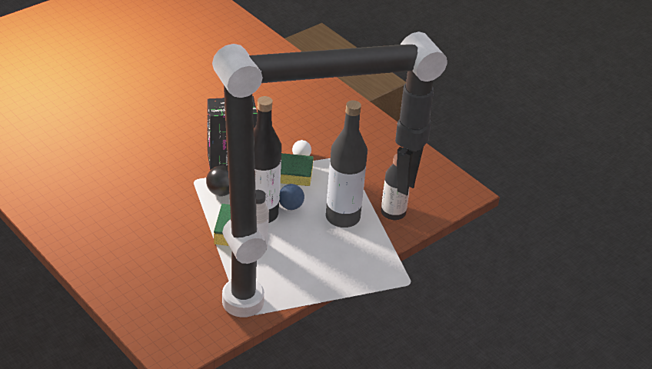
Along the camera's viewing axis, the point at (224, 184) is 258 cm out.
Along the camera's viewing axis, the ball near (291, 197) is 256 cm out.
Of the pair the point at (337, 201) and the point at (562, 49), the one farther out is the point at (562, 49).
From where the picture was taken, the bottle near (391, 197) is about 256 cm away.
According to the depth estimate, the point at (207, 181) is 259 cm from the camera.
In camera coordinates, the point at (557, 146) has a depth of 435 cm.
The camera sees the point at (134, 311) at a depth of 235 cm.
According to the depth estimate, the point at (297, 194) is 257 cm from the camera.
